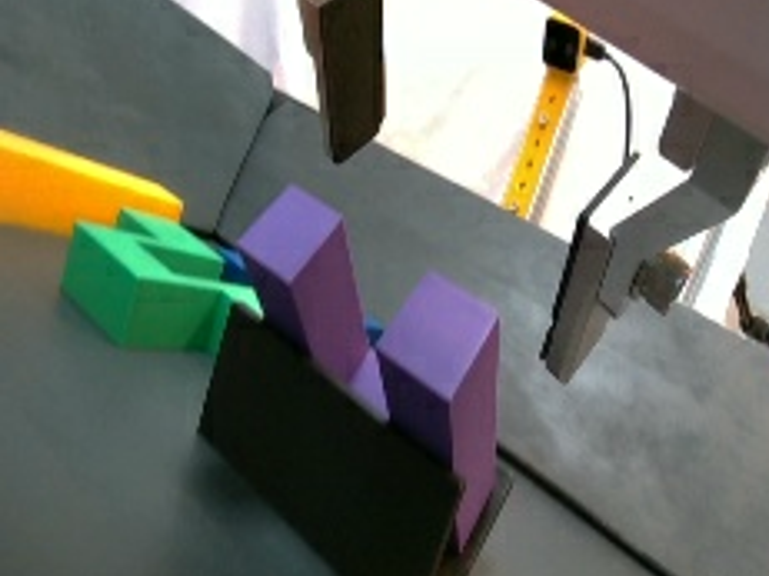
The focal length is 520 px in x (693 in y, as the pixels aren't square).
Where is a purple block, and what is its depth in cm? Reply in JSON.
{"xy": [297, 251], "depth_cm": 19.5}
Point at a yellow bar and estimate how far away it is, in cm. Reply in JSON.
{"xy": [41, 184], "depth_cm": 33.6}
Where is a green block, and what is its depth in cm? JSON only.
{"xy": [148, 281], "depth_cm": 26.6}
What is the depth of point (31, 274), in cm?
28.5
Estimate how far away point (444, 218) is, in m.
0.551
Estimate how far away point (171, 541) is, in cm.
17.1
